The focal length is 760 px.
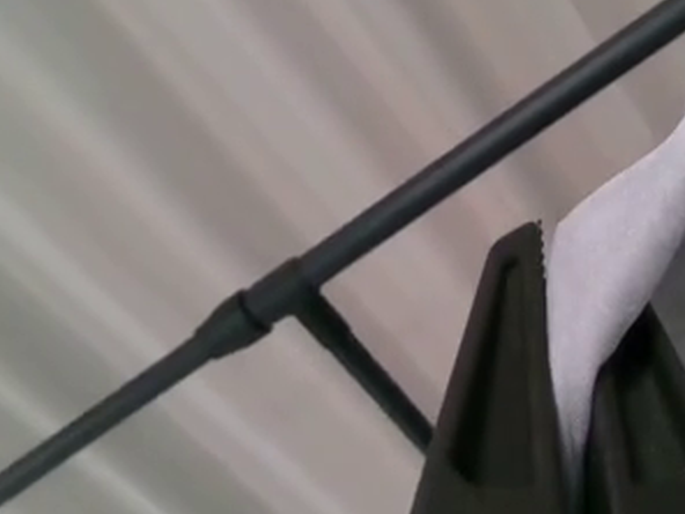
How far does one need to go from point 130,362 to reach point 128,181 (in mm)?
294

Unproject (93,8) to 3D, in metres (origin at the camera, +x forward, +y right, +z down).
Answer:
(1.080, -0.324, -0.332)

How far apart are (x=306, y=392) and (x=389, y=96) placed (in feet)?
1.700

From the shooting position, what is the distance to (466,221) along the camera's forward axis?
119.2 centimetres

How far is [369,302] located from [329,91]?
350 mm

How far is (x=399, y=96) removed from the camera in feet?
3.636

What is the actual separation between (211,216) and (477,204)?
0.407 metres

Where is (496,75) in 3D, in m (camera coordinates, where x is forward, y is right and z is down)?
(1.089, 0.230, -0.269)

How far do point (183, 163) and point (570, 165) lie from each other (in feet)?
1.929

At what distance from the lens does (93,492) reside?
1.340 metres

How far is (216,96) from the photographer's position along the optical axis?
1119 millimetres

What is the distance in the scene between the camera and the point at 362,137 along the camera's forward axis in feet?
3.715

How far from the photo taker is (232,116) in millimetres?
1129

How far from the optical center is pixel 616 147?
1133mm

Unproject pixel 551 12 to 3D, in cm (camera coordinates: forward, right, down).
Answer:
(105.2, 30.4, -35.5)

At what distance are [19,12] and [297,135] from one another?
38.9 centimetres

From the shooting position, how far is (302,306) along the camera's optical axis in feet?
1.588

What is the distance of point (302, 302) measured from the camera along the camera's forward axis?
19.03 inches
